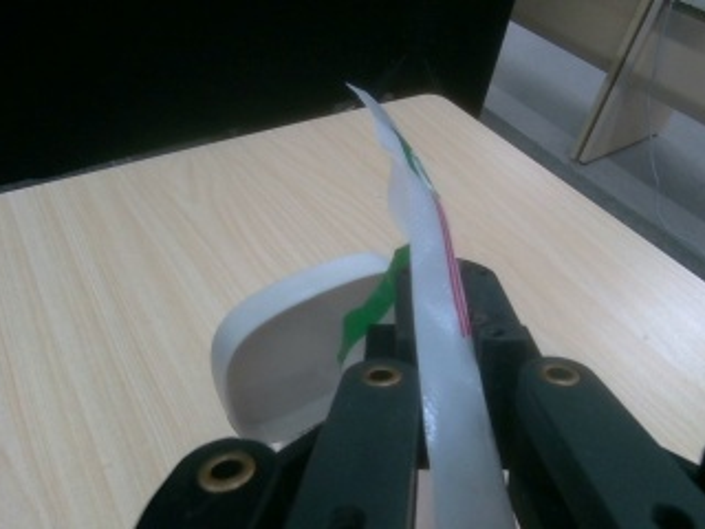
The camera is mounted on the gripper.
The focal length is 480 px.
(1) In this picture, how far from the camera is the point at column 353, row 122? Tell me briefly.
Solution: 56 cm from the camera.
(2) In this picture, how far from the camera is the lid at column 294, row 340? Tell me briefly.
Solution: 16 cm from the camera.
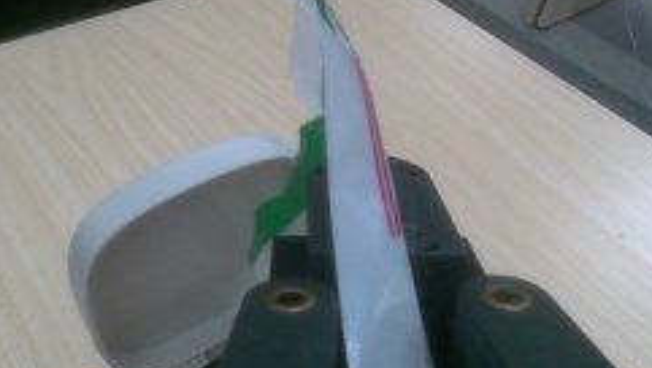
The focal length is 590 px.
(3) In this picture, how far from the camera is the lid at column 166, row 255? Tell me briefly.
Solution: 15 cm from the camera.
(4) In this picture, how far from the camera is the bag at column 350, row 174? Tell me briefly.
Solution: 9 cm from the camera.
